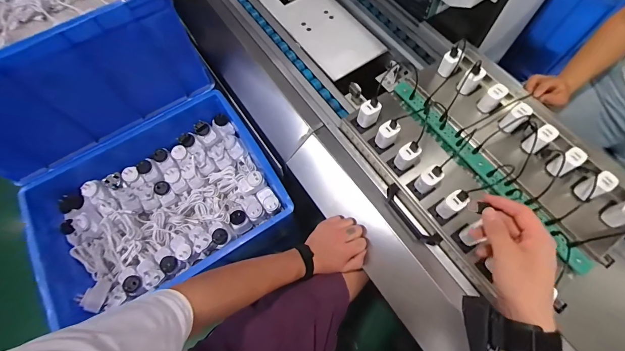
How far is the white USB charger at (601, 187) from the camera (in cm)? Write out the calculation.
Endpoints: (576, 196), (616, 176)
Real span ~ 8.0 cm
Apparent span = sqrt((616 - 576)**2 + (196 - 176)**2) = 45 px
Focal length ~ 300 px
Depth = focal length * real span / apparent span = 300 * 8.0 / 45 = 53.3 cm
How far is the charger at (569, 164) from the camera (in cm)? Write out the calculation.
Endpoints: (549, 173), (584, 151)
Real span ~ 7.7 cm
Apparent span = sqrt((584 - 549)**2 + (173 - 151)**2) = 41 px
Depth = focal length * real span / apparent span = 300 * 7.7 / 41 = 56.3 cm
